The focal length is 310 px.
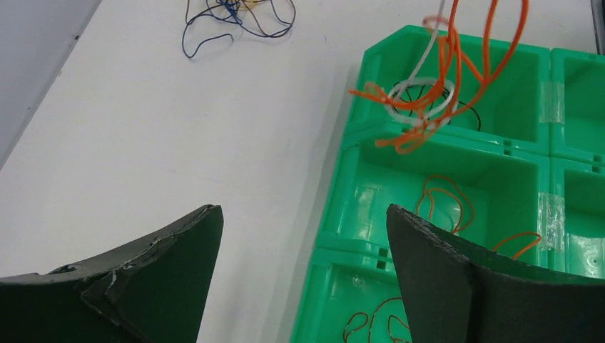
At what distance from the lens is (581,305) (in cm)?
4.6

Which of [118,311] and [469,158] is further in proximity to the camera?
[469,158]

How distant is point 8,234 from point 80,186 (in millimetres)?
89

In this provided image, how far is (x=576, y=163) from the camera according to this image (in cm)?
25.8

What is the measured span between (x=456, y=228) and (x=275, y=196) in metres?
0.19

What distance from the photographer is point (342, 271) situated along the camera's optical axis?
12.08 inches

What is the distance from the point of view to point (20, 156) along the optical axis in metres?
0.38

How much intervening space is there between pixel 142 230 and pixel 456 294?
34.0 centimetres

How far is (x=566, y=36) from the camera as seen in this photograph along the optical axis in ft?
1.32

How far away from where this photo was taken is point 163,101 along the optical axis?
397 millimetres

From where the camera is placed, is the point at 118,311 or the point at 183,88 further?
the point at 183,88

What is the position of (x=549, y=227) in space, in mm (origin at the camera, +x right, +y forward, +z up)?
(190, 239, -42)

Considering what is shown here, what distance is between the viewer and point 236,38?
0.43 meters

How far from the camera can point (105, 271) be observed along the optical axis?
0.07 metres

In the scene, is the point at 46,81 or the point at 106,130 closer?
the point at 106,130

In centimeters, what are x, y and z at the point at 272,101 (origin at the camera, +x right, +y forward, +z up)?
(-4.2, 38.8, 9.0)

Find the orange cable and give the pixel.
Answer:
(456,64)

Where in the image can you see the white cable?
[427, 52]

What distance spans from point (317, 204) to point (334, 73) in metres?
0.17
